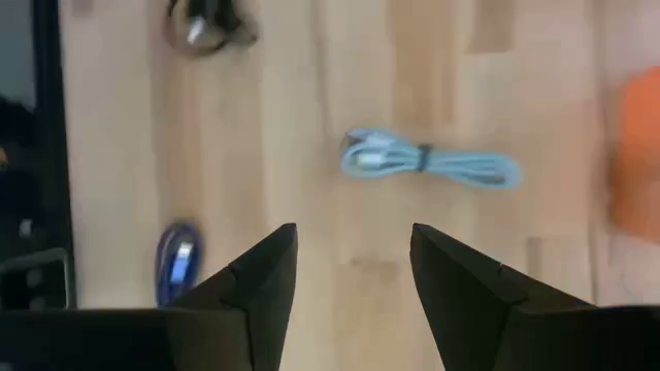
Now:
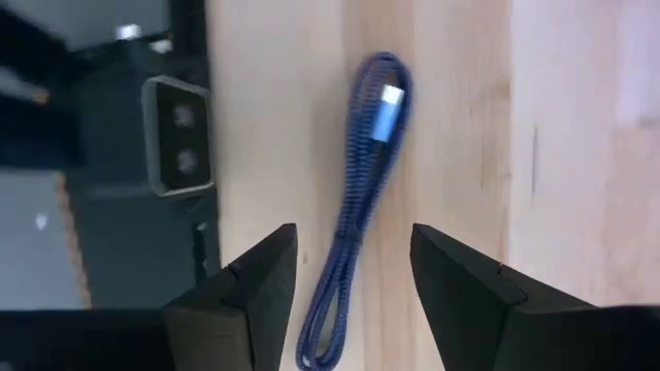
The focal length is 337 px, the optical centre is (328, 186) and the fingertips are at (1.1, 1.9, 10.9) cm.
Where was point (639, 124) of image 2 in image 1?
[352, 263]
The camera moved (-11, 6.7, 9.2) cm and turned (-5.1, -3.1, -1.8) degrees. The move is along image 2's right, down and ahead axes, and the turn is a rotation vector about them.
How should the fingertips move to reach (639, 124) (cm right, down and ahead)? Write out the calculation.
Match in image 1: (352, 263)
Lens distortion: small
Without the rotation = (352, 263) rotated by (5.1, 3.1, 1.8) degrees = (368, 233)
Parallax in x = 368 - 639 = -271 px
Pixels from centre = 368 - 328 = 40 px
Depth = (focal length * move right - pixels from centre * move ahead) / parallax = (337 * (-11) - 40 * 9.2) / (-271) = (-3707 - 368) / (-271) = -4075 / (-271) = 15.0 cm
Right of the camera ~ 14.1 cm
Down from the camera ~ -2.8 cm
Offset = (right, down, depth) - fingertips = (14.1, -2.8, 15.0) - (1.1, 1.9, 10.9) = (13.0, -4.7, 4.1) cm
Between the fingers? no
